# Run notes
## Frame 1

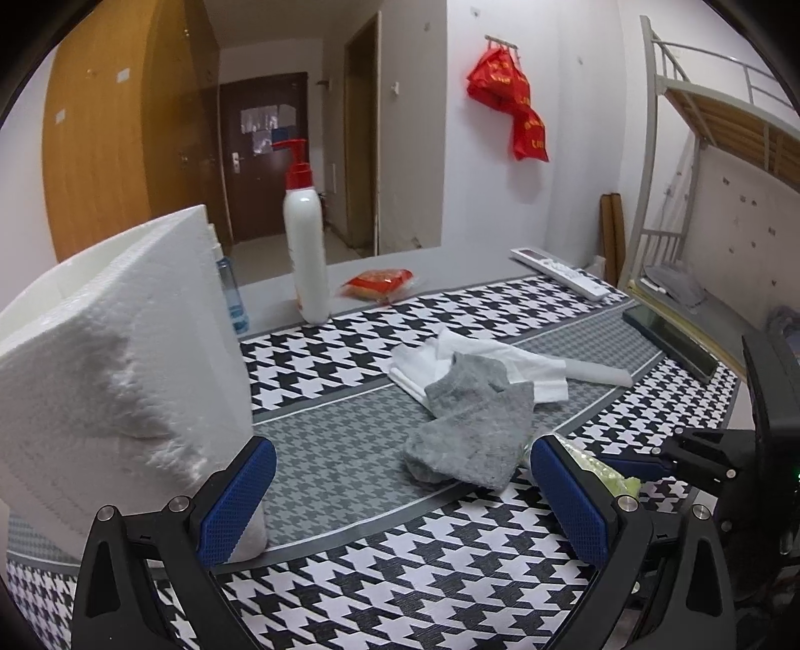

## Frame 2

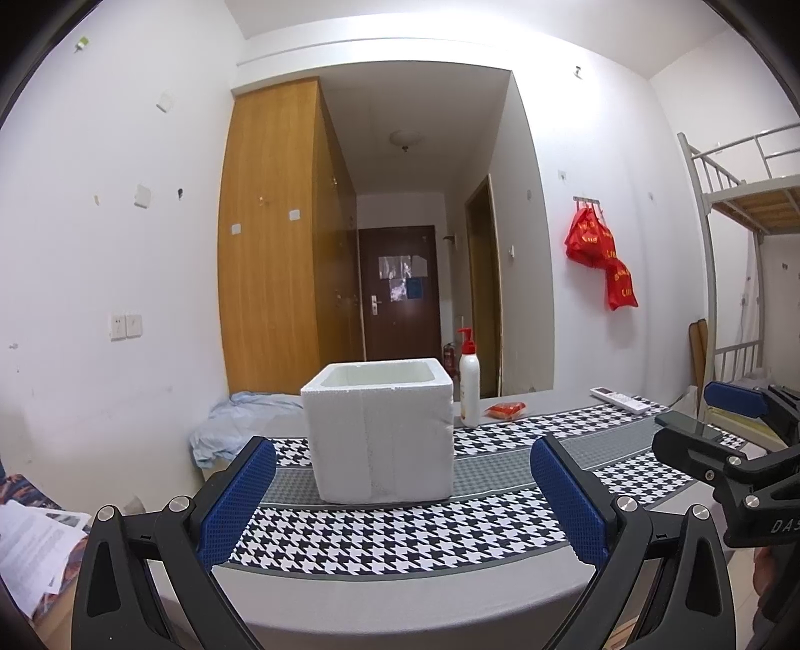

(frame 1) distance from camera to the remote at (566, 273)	41.9 centimeters
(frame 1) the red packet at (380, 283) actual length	8.0 centimeters
